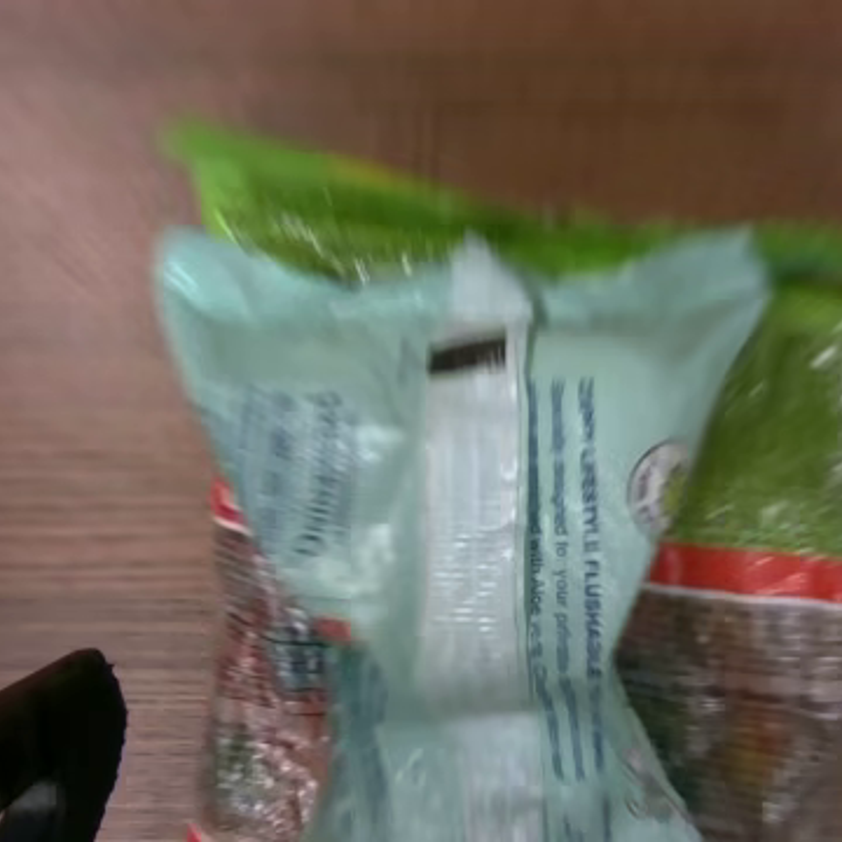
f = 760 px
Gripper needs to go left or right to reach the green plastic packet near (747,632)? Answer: right
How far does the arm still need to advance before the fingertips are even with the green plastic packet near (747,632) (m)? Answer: 0.035
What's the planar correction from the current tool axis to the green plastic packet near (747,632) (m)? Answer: right: 0.045; down: 0.021
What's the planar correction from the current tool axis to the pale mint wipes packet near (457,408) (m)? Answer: left: 0.005; up: 0.028
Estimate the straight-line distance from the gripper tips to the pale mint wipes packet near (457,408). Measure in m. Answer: 0.038
